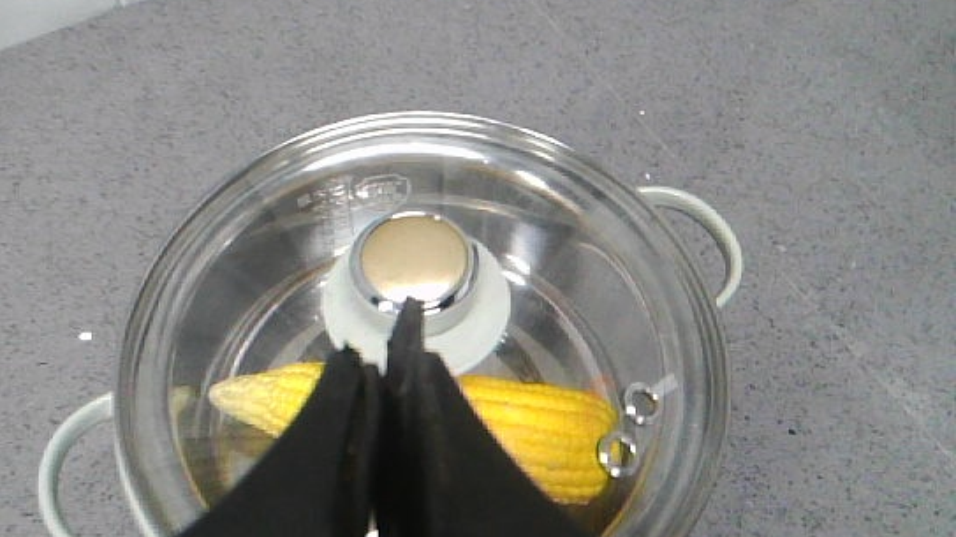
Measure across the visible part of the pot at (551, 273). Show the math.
Real size ≈ 23.9 cm
Opposite edges: (125, 335), (725, 347)
Size in pixels = √((725 − 125)² + (347 − 335)²) = 600 px
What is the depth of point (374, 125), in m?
0.41
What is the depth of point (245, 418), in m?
0.39
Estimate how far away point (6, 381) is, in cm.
49.4
